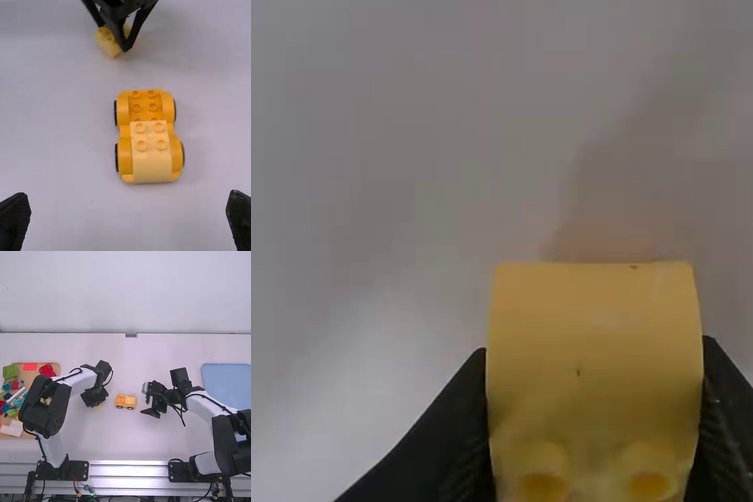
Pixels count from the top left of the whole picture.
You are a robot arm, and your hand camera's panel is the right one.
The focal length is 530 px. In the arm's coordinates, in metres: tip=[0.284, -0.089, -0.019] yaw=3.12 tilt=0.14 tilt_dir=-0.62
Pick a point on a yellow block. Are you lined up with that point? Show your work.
Yellow block: pixel (595, 356)
Where the gripper would land: (579, 375)
Gap right in the image ≈ 0.004 m
Gap up in the image ≈ 0.014 m
Image right, in the arm's axes = (cos(yaw), sin(yaw)) = (cos(3.12), sin(3.12)) = (-1.000, 0.022)
Image up, in the arm's axes = (-sin(yaw), cos(yaw)) = (-0.022, -1.000)
Move = gap right × image right + gap up × image up = 0.004 × (-1.000, 0.022) + 0.014 × (-0.022, -1.000) = (-0.004, -0.014) m
Goal = tip + move = (0.284, -0.089) + (-0.004, -0.014) = (0.280, -0.103) m
Length of the move = √((-0.004)² + (-0.014)²) = 0.015 m
Lined up (within 0.02 m)? 0.015 < 0.02, so yes
